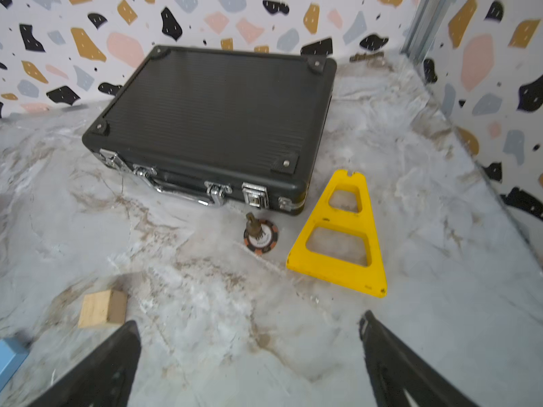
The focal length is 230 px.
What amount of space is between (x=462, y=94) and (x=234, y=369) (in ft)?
1.51

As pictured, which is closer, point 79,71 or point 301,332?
point 301,332

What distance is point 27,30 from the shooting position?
32.8cm

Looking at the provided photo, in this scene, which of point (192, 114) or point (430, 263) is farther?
point (192, 114)

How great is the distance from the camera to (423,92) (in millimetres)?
357

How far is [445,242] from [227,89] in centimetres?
30.2

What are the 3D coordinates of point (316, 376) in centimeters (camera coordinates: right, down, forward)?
(3.9, 14.4, 20.9)

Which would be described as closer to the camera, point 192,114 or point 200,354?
point 200,354

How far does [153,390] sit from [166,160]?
21.6cm

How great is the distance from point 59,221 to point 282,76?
0.36m

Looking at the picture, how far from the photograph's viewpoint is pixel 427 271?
244 millimetres

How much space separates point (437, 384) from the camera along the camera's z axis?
67 mm

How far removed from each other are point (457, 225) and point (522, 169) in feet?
0.40

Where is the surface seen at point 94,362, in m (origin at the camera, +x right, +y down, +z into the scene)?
(-0.055, 0.046, 0.067)

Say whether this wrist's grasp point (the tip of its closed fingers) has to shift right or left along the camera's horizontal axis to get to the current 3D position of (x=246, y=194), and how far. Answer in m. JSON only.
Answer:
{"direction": "left", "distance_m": 0.021}

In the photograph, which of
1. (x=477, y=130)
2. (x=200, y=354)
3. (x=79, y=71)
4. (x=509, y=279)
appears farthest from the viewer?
(x=79, y=71)

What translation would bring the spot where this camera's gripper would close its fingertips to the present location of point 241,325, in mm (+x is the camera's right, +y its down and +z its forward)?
(-23, 65, 133)

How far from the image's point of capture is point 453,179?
28.8cm

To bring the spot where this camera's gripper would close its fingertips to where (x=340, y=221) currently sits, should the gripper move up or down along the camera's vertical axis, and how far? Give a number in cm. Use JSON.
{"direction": "up", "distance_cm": 3.2}

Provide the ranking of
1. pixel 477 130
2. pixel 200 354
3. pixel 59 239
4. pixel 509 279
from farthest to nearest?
pixel 477 130, pixel 59 239, pixel 509 279, pixel 200 354

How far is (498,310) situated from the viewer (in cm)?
22.7

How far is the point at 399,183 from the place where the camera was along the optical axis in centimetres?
29.0

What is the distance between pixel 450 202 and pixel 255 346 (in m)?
0.26

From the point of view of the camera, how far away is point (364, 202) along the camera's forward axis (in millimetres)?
264

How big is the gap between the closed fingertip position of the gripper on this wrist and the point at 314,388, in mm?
155

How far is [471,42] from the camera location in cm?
34.2

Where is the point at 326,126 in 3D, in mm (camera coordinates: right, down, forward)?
(79, -105, 340)
